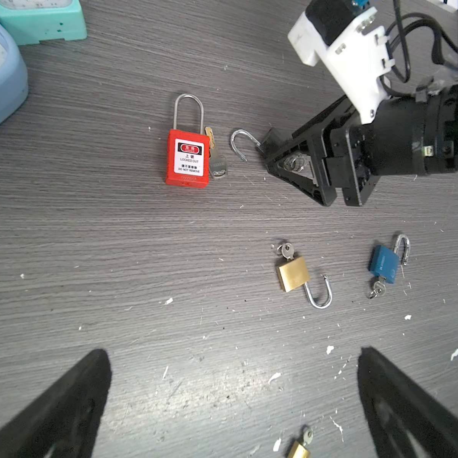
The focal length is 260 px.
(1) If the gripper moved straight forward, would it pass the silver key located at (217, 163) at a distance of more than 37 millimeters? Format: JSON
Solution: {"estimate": false}
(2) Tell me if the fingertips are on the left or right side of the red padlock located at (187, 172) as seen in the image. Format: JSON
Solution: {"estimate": "right"}
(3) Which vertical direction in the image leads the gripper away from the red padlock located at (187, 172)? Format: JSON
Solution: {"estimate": "down"}
